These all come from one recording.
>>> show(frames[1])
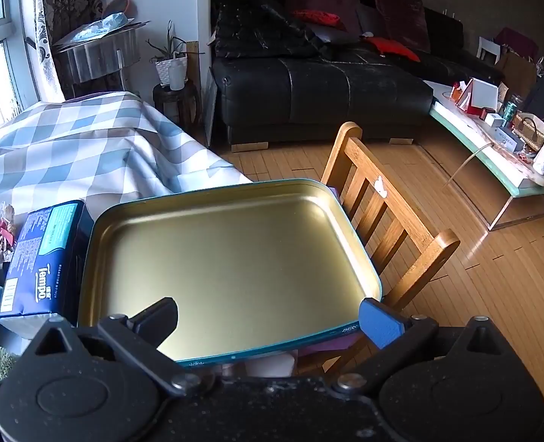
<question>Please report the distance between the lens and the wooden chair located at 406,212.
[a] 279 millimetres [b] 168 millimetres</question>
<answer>a</answer>
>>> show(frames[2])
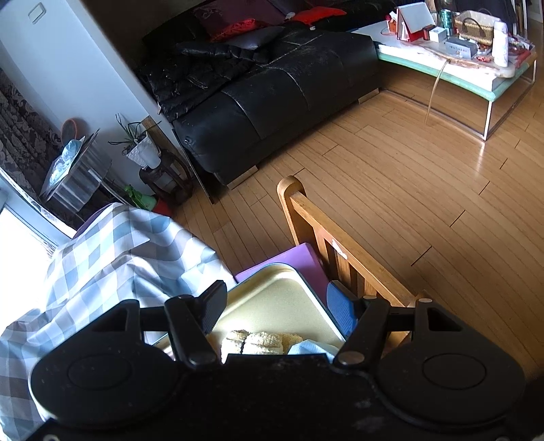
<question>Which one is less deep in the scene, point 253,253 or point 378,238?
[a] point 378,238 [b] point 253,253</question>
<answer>a</answer>
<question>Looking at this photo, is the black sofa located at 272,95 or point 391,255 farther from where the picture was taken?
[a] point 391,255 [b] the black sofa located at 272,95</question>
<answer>b</answer>
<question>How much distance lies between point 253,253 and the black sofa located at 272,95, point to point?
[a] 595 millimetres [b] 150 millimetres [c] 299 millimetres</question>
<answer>a</answer>
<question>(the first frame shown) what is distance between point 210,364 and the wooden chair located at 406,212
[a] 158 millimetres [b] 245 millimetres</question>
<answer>b</answer>
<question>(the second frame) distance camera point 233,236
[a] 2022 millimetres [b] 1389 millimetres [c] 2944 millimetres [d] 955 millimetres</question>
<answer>d</answer>
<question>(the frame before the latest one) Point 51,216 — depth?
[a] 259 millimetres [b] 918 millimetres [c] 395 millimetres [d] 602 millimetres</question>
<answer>a</answer>
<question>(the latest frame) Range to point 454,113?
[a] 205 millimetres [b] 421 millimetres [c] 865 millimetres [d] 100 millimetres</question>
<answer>c</answer>
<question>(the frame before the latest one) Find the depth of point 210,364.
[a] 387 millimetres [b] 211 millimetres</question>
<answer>b</answer>
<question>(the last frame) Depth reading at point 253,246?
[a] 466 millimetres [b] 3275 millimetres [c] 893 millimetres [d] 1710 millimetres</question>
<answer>c</answer>
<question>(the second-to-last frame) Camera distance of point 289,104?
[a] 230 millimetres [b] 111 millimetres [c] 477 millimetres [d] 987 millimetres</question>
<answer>d</answer>
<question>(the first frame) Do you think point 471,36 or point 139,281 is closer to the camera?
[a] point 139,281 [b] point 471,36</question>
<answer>a</answer>
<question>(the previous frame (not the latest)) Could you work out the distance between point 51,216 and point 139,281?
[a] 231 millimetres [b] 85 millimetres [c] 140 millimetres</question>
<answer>c</answer>
